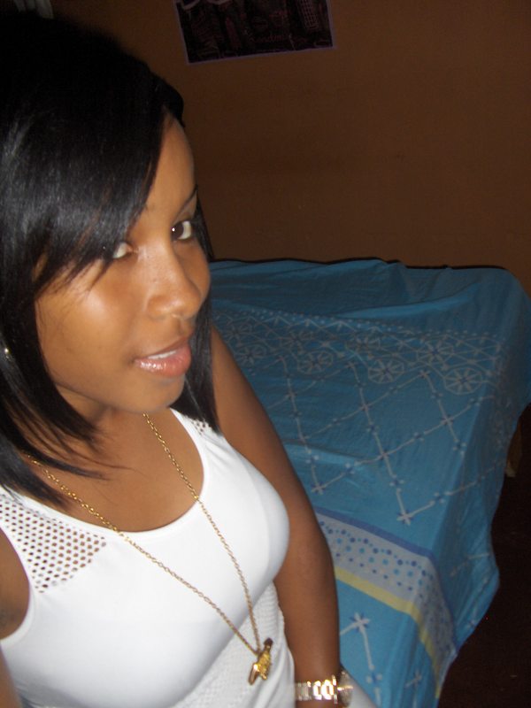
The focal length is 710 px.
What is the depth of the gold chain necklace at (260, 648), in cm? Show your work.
Edge pixels: (33, 460), (254, 684)
True size ≈ 27.1 cm
Size in the image = sqrt((254 - 33)^2 + (684 - 460)^2) = 315 px
Distance = focal length * true size / size in the image = 710 * 27.1 / 315 = 61.1 cm
